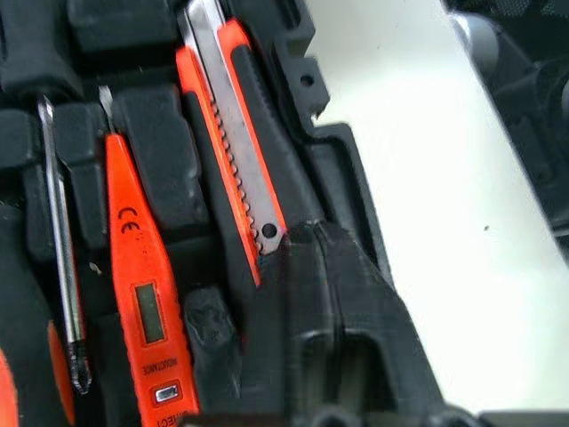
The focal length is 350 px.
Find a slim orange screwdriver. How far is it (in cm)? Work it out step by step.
Location: (143, 277)
Endpoints: (112, 261), (166, 250)
Apparent span = √((166 - 112)² + (261 - 250)²) = 55 px
True span ≈ 1.6 cm
Distance from the camera = focal length × true span / apparent span = 350 × 1.6 / 55 = 10.2 cm
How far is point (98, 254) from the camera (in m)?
0.111
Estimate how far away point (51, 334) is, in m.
0.101
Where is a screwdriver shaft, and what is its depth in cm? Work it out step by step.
Location: (56, 186)
Endpoints: (42, 96), (83, 393)
Apparent span = √((83 - 42)² + (393 - 96)²) = 300 px
True span ≈ 9.3 cm
Distance from the camera = focal length × true span / apparent span = 350 × 9.3 / 300 = 10.9 cm
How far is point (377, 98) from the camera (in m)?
0.159
